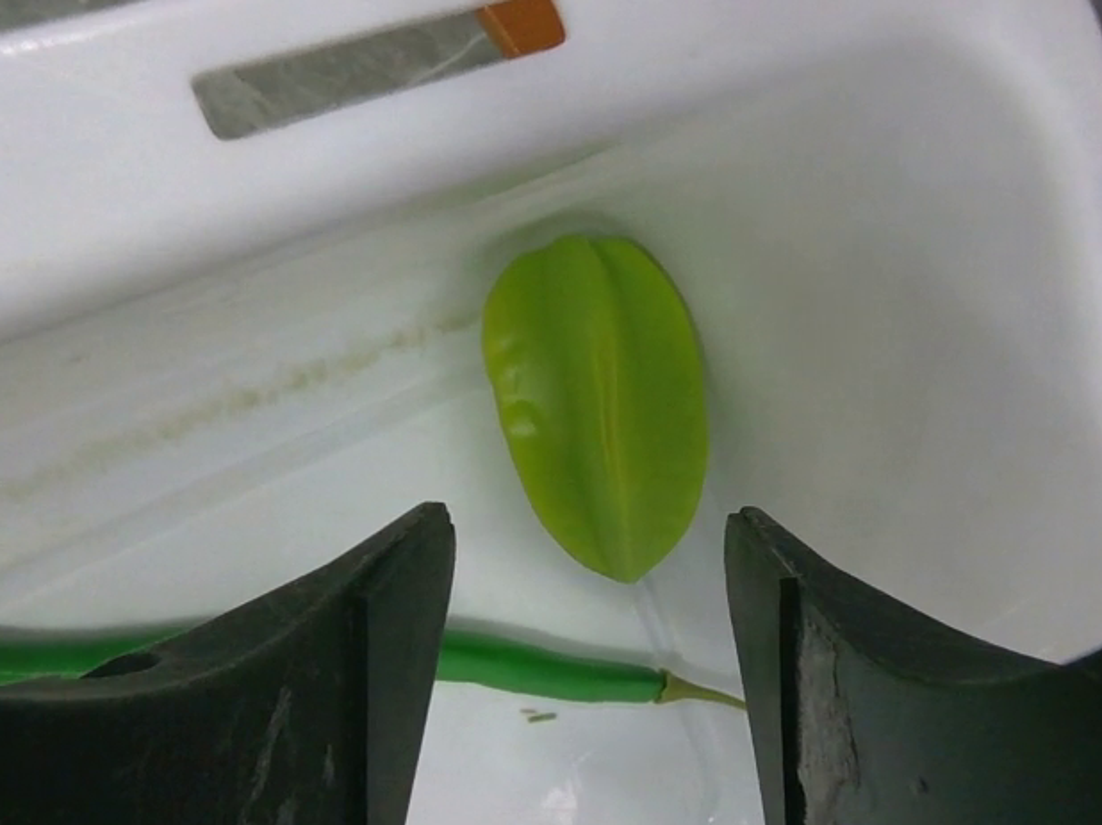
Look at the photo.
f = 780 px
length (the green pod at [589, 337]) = 3.7 in
